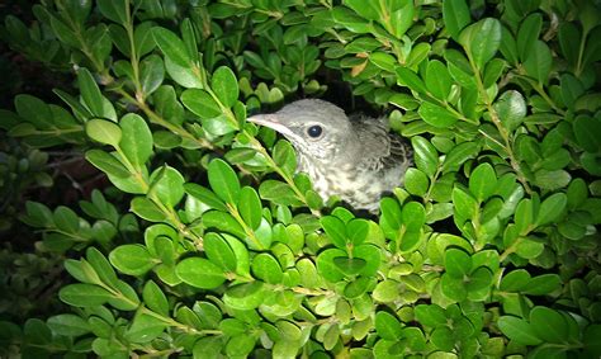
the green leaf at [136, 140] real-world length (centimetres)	2
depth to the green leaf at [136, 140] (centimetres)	30
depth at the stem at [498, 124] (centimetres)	30
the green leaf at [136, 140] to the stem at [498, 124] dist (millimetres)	134
